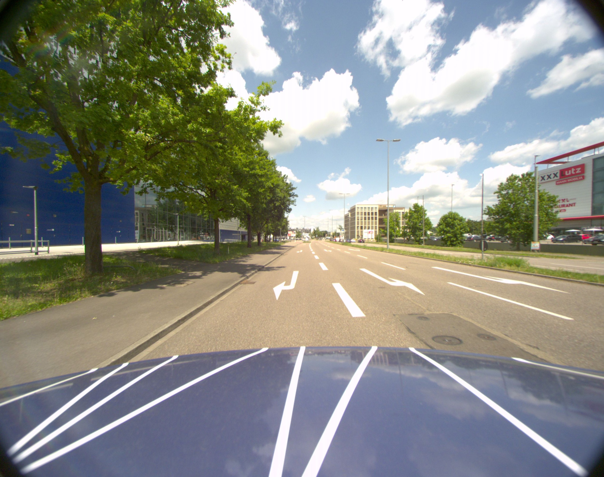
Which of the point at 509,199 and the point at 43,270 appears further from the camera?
the point at 509,199

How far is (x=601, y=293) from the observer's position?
5.62 metres

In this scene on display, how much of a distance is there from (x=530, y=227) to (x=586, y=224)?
7094cm

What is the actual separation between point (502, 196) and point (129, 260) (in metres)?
40.3

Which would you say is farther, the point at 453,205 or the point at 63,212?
the point at 453,205

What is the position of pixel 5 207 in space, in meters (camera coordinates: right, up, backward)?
(-23.49, 2.66, -16.73)

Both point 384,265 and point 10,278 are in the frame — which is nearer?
point 10,278

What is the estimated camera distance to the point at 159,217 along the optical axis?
57.3m

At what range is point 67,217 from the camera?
69.5 ft

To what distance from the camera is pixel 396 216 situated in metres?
68.4

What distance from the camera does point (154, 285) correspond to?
7.34m

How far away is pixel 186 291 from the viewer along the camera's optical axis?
6675 millimetres

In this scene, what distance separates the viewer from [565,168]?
6953 cm

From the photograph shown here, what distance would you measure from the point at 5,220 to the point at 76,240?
18.3 ft

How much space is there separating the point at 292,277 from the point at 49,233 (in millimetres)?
25468

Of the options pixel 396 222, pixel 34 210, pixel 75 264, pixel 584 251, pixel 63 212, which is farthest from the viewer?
pixel 396 222

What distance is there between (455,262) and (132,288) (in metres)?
14.7

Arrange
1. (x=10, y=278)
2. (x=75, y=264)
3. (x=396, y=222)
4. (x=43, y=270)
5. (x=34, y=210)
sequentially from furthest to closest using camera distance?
(x=396, y=222) > (x=34, y=210) > (x=75, y=264) > (x=43, y=270) > (x=10, y=278)

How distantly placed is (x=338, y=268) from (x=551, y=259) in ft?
69.1

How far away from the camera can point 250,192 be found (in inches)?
822

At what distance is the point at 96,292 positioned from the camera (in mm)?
6229

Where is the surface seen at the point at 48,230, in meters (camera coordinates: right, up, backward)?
(-23.58, 0.93, -19.65)

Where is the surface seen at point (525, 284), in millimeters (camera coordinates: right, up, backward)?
(7160, -1421, -6829)
